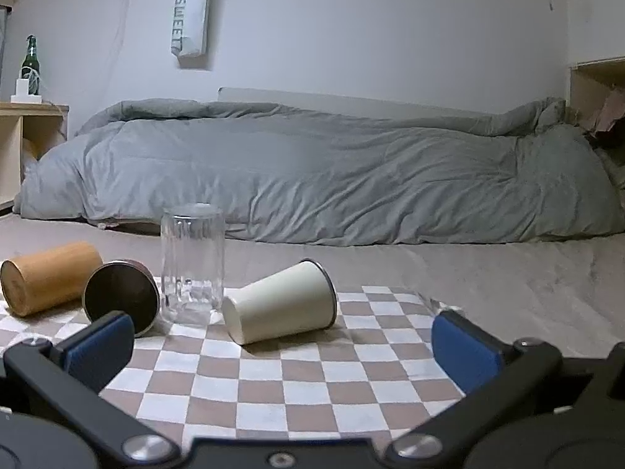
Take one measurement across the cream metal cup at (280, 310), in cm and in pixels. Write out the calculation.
Real span ≈ 6.6 cm
Endpoints: (270, 275), (287, 334)
Span in pixels = √((287 - 270)² + (334 - 275)²) = 61 px
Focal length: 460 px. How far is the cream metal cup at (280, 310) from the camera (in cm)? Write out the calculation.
Distance = focal length × real span / span in pixels = 460 × 6.6 / 61 = 49.8 cm
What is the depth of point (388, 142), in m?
1.448
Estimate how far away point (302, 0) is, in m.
1.547
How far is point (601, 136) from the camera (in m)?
1.437
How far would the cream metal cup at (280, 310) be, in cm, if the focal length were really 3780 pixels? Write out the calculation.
Distance = focal length × real span / span in pixels = 3780 × 6.6 / 61 = 409.0 cm
